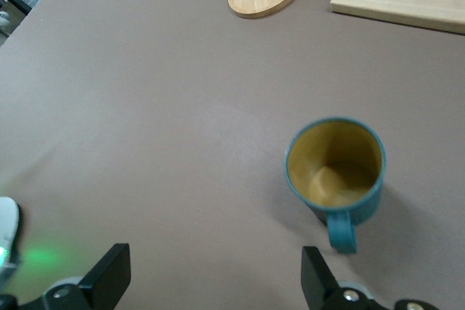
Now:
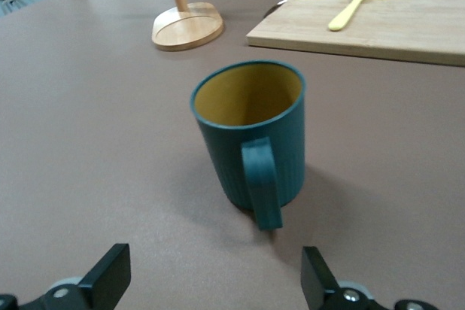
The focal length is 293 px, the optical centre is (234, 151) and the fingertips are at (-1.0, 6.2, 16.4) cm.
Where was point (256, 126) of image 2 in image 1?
[339, 209]
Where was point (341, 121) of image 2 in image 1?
[427, 134]
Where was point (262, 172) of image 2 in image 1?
[342, 237]
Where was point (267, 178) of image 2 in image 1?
[345, 241]
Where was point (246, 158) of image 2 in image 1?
[330, 228]
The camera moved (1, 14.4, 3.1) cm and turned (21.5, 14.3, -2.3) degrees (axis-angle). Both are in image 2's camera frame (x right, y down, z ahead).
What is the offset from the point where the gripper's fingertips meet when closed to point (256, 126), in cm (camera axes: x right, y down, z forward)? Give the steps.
In image 1: (339, 209)
Lens distortion: small
Corrected for the turn = (339, 209) rotated by (-21.5, -14.3, 2.3) degrees = (266, 335)
Disparity in y = 335 - 126 = 209 px
Pixels from centre = 335 - 151 = 184 px
Depth = (focal length * move down - pixels from centre * move ahead) / disparity = (293 * 14.4 - 184 * 3.1) / 209 = (4219.2 - 570.4) / 209 = 3648.8 / 209 = 17.5 cm
Right of the camera = (x - centre x) * depth / focal length = (256 - 234) * 17.5 / 293 = 1.3 cm
Down from the camera = (y - centre y) * depth / focal length = (126 - 151) * 17.5 / 293 = -1.5 cm
From the fingertips = (right, down, depth) - fingertips = (1.3, -1.5, 17.5) - (-1.0, 6.2, 16.4) = (2.3, -7.7, 1.1) cm
Between the fingers? no
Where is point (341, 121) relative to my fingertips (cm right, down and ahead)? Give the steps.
In image 1: (427, 134)
Lens distortion: small
Corrected for the turn = (427, 134) rotated by (-21.5, -14.3, 2.3) degrees = (340, 249)
Disparity in y = 249 - 121 = 128 px
Pixels from centre = 249 - 151 = 98 px
Depth = (focal length * move down - pixels from centre * move ahead) / disparity = (293 * 14.4 - 98 * 3.1) / 128 = (4219.2 - 303.8) / 128 = 3915.4 / 128 = 30.6 cm
Right of the camera = (x - centre x) * depth / focal length = (341 - 234) * 30.6 / 293 = 11.2 cm
Down from the camera = (y - centre y) * depth / focal length = (121 - 151) * 30.6 / 293 = -3.1 cm
From the fingertips = (right, down, depth) - fingertips = (11.2, -3.1, 30.6) - (-1.0, 6.2, 16.4) = (12.2, -9.3, 14.2) cm
Between the fingers? no
